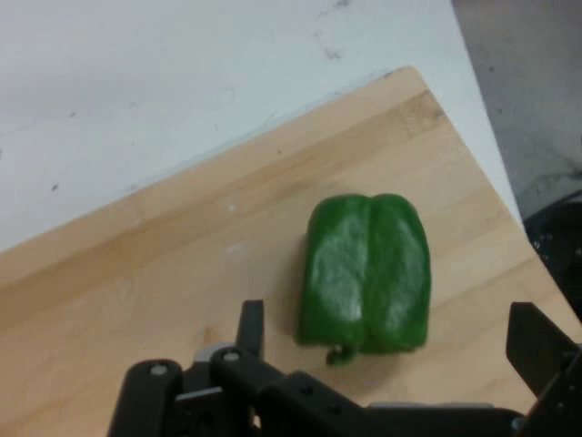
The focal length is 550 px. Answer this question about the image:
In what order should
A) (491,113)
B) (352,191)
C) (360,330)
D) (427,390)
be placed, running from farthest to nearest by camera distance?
(491,113), (352,191), (427,390), (360,330)

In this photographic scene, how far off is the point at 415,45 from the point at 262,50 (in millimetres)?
104

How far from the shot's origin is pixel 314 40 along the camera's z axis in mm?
377

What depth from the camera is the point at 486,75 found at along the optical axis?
1.093m

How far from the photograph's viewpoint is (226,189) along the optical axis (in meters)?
0.340

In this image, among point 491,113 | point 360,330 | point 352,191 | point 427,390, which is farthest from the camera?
point 491,113

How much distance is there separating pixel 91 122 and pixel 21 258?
94mm

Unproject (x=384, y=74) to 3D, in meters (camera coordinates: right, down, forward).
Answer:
(0.062, -0.097, 0.371)

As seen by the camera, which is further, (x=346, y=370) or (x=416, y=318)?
(x=346, y=370)

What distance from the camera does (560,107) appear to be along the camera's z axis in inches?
42.31

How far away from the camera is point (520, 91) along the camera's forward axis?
1.083 metres

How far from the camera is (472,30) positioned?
1.124 m

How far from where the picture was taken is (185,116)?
0.357m

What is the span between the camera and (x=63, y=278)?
32.1 centimetres

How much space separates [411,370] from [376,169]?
122 millimetres

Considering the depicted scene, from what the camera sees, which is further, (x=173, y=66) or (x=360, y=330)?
(x=173, y=66)

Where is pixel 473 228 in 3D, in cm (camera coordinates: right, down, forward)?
(11.0, 0.6, 33.5)

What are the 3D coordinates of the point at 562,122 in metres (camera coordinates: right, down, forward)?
(0.519, -0.183, 1.065)

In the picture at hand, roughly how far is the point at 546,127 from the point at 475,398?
88.8 cm

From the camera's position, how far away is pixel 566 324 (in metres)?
0.320

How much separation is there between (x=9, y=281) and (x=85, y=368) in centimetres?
6.8

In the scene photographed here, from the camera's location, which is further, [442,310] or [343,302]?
[442,310]

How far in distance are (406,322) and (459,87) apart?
187 mm
